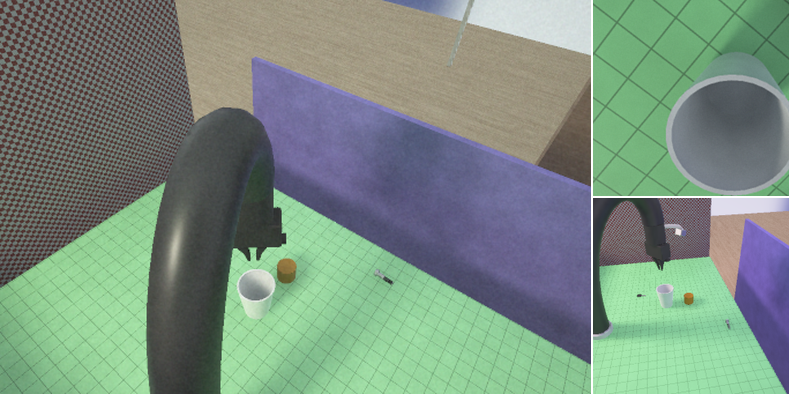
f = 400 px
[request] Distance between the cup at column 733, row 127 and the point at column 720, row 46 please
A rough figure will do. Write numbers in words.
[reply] two inches
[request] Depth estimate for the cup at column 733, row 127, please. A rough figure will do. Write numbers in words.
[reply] eleven inches
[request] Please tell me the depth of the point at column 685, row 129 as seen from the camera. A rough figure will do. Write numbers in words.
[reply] ten inches
